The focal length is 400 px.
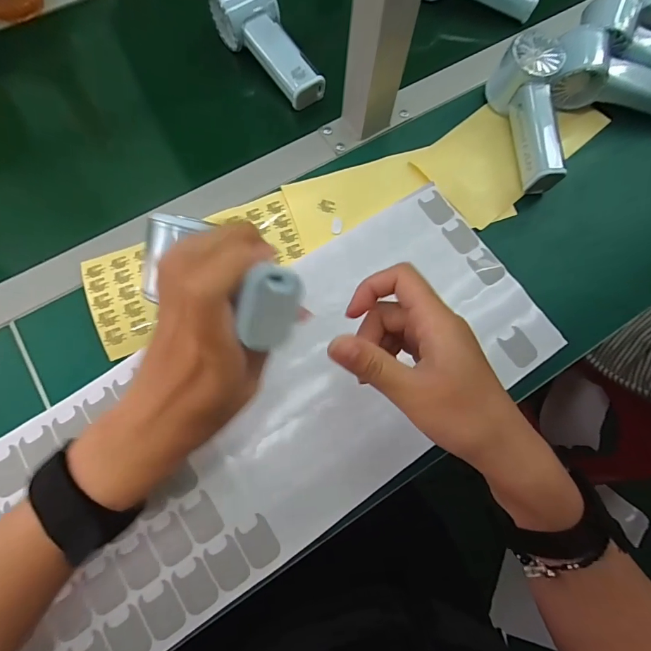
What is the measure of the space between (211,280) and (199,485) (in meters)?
0.197

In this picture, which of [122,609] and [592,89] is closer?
[122,609]

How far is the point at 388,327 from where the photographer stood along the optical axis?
0.252 metres

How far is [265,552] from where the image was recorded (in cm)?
28.8

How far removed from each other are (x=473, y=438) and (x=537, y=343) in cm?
18.7

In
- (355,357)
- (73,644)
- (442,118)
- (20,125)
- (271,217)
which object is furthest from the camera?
(20,125)

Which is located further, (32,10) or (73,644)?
(32,10)

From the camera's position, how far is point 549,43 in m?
0.393

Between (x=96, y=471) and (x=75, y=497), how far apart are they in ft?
0.055

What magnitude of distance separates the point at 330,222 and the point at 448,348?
0.219m

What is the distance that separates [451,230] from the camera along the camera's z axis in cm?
37.6

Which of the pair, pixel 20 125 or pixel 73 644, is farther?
pixel 20 125

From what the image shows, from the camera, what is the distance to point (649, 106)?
421 millimetres

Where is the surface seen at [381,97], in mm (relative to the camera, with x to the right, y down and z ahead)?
(57, -231, 402)

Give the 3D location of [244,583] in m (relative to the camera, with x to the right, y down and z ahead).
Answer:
(-0.058, 0.185, 0.284)

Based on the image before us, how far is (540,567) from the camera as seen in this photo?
23.2 cm

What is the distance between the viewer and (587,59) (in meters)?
0.404

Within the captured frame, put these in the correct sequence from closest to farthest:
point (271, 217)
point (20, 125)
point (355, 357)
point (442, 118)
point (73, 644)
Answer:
point (355, 357), point (73, 644), point (271, 217), point (442, 118), point (20, 125)

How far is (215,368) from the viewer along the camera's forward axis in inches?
7.28

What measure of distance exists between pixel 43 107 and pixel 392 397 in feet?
2.098

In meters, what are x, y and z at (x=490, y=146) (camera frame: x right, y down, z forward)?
(0.175, -0.189, 0.419)

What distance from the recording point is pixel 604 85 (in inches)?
16.07

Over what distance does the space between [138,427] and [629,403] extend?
0.828 m
